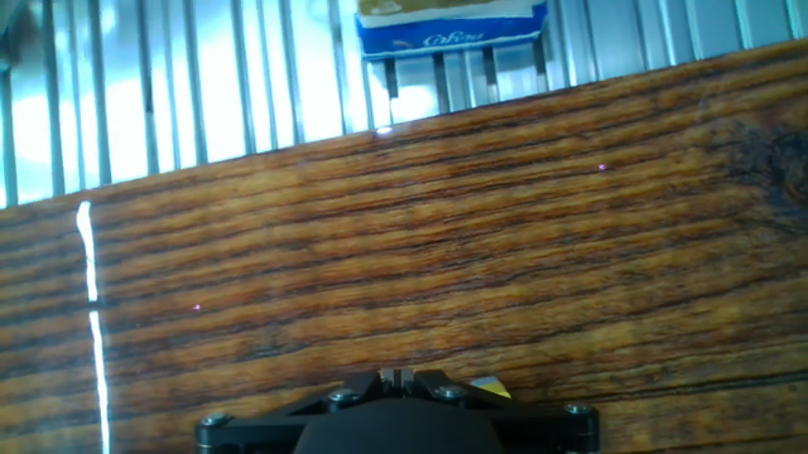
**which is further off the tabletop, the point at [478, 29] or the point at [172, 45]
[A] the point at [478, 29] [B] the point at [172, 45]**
[A] the point at [478, 29]

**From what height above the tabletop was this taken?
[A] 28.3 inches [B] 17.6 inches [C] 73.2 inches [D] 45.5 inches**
[B] 17.6 inches

